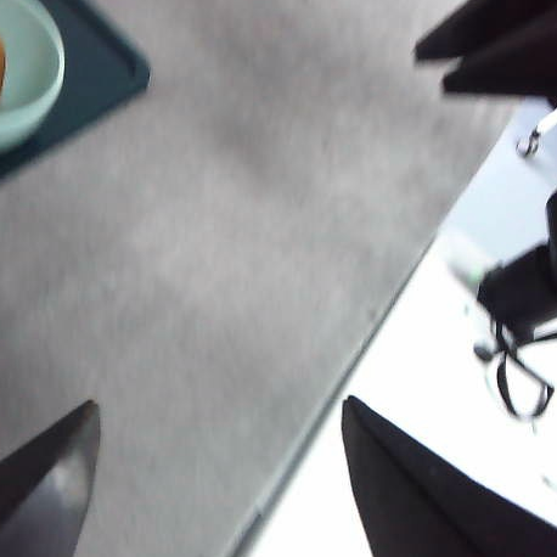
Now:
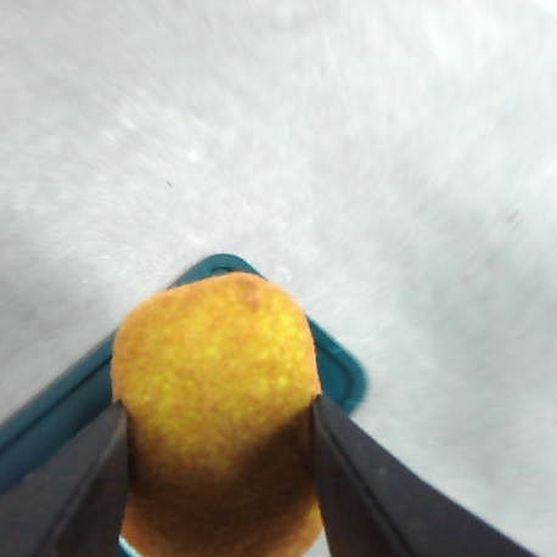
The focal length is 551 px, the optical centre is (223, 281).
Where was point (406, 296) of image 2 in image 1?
[199, 31]
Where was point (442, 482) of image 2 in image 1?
[211, 168]
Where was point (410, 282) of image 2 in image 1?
[204, 23]
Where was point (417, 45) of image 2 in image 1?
out of view
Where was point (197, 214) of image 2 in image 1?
out of view
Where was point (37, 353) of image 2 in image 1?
out of view
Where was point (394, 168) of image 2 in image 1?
out of view
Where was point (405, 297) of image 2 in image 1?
[198, 32]
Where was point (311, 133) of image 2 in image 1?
out of view
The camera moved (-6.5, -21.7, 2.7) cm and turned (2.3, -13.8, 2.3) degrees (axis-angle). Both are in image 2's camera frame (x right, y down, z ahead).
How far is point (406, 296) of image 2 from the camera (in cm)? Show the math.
In image 1: (199, 31)
Lens distortion: small
With the camera's turn undone = (199, 31) rotated by (-2.3, 13.8, -2.3) degrees = (323, 52)
Parallax in y = 52 − 296 = -244 px
Pixels from centre = 52 − 281 = -229 px
Depth = (focal length × move down − pixels from centre × move ahead) / parallax = (551 × (-21.7) − (-229) × 2.7) / (-244) = (-11956.7 − (-618.3)) / (-244) = -11338.4 / (-244) = 46.5 cm
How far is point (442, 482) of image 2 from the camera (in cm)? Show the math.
In image 1: (211, 168)
Lens distortion: small
With the camera's turn undone = (211, 168) rotated by (-2.3, 13.8, -2.3) degrees = (341, 187)
Parallax in y = 187 − 482 = -295 px
Pixels from centre = 187 − 281 = -94 px
Depth = (focal length × move down − pixels from centre × move ahead) / parallax = (551 × (-21.7) − (-94) × 2.7) / (-295) = (-11956.7 − (-253.8)) / (-295) = -11702.9 / (-295) = 39.7 cm
